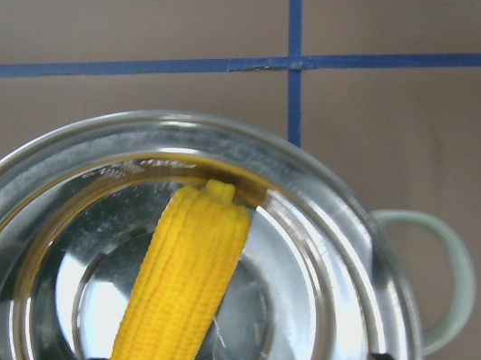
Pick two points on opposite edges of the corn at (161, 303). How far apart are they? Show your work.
Real span ≈ 4.6 cm
Edges: (133, 292), (210, 322)
Apparent span = √((210 − 133)² + (322 − 292)²) = 83 px
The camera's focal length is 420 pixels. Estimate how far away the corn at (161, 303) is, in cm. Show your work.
Distance from the camera = focal length × real span ÷ apparent span = 420 × 4.6 ÷ 83 = 23.3 cm
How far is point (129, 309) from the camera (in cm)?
23.5
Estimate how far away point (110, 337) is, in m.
0.291
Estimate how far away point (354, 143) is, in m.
0.314
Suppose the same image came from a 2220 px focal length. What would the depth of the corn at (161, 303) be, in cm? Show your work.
Distance from the camera = focal length × real span ÷ apparent span = 2220 × 4.6 ÷ 83 = 123.0 cm
